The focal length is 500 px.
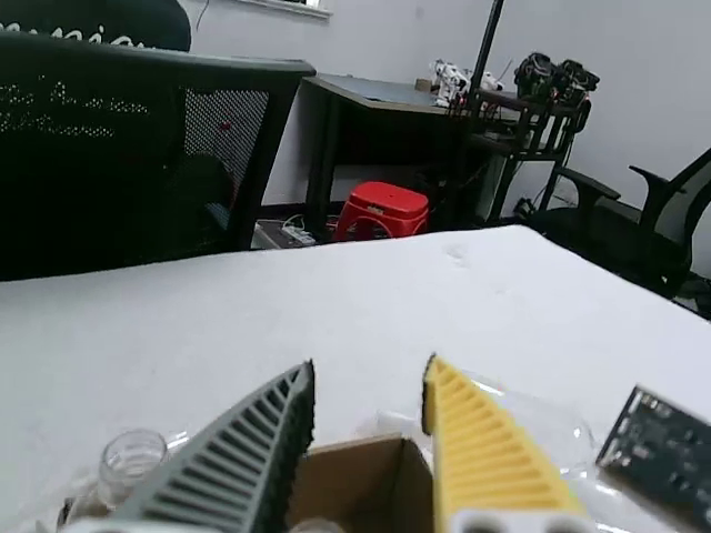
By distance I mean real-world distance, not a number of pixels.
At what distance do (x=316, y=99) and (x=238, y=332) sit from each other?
6.062ft

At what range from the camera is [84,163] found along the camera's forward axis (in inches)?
18.72

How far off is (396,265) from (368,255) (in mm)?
34

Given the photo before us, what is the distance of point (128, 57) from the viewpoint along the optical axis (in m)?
0.40

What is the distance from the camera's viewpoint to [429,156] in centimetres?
233.8

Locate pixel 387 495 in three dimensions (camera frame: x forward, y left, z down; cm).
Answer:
(26.7, -1.6, 12.2)

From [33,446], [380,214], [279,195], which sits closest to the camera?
[33,446]

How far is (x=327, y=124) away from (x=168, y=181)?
1.61 meters

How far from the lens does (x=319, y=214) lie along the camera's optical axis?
221.4 centimetres

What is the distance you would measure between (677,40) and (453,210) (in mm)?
1045

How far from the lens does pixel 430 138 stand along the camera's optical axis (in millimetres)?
2295

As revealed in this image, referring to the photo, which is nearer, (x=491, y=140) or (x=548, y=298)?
(x=548, y=298)

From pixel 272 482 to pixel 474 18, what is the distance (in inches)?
99.10

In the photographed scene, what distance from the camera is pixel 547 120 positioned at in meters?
1.71

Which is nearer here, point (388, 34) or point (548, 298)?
point (548, 298)

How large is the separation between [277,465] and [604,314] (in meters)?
0.52

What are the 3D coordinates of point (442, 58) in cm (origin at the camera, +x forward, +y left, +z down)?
(228.1, -39.0, -94.5)

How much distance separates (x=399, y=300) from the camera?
1.592 ft

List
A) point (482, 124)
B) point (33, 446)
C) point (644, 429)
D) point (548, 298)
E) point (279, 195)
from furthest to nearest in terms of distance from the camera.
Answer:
1. point (279, 195)
2. point (482, 124)
3. point (548, 298)
4. point (33, 446)
5. point (644, 429)

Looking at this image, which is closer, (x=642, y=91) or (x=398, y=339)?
(x=398, y=339)

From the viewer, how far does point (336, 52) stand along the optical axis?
2.03 meters

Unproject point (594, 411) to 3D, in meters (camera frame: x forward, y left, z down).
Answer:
(0.388, -0.184, 0.112)

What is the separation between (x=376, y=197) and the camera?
5.528ft
